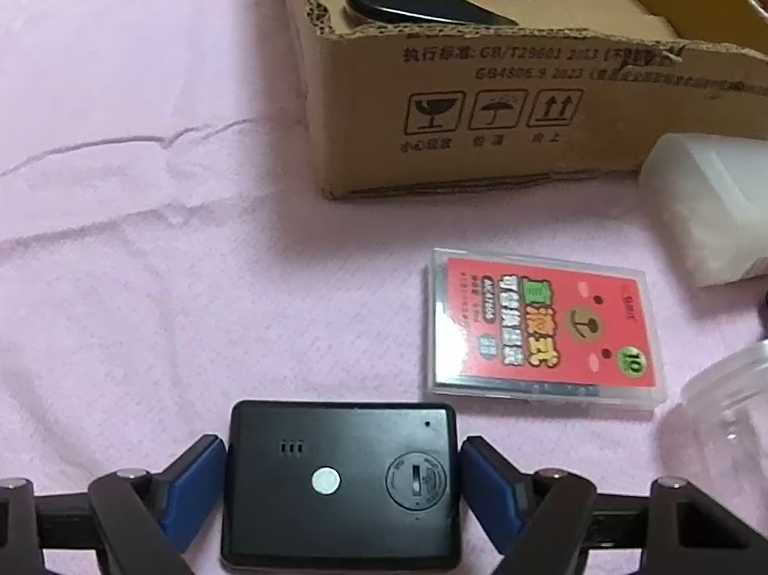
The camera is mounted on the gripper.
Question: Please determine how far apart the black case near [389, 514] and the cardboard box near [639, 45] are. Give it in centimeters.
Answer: 17.6

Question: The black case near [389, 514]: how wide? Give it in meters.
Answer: 0.063

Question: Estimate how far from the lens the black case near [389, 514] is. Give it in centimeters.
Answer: 13.8

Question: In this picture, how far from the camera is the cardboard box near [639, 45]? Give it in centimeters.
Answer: 15.7

